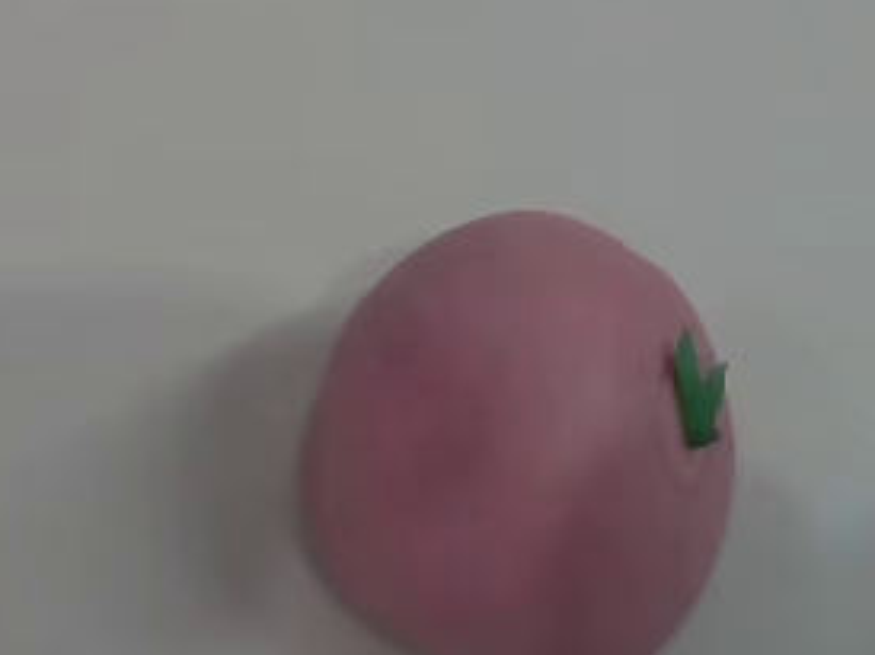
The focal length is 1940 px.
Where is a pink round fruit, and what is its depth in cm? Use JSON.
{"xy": [522, 455], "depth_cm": 23.7}
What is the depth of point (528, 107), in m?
0.313
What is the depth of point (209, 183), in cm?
29.6
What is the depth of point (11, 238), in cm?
28.6
